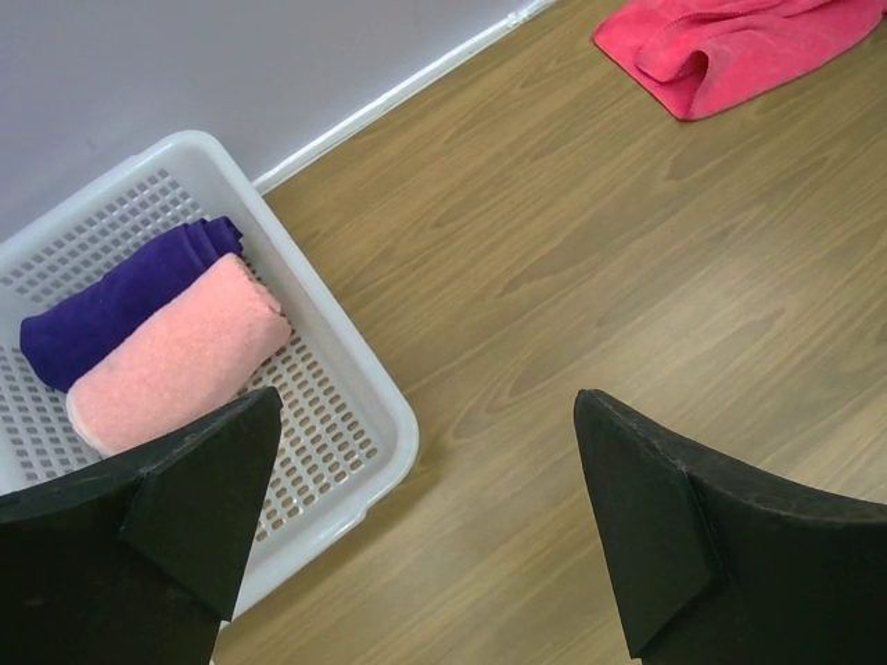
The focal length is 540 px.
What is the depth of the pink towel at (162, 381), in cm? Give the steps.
Real size ≈ 17.3 cm
Opposite edges: (90, 445), (267, 291)
Apparent size = sqrt((267 - 90)^2 + (445 - 291)^2) = 235 px
Distance = focal length * real size / apparent size = 540 * 17.3 / 235 = 39.8 cm
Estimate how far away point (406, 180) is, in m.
0.528
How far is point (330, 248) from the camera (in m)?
0.515
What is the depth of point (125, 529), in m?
0.080
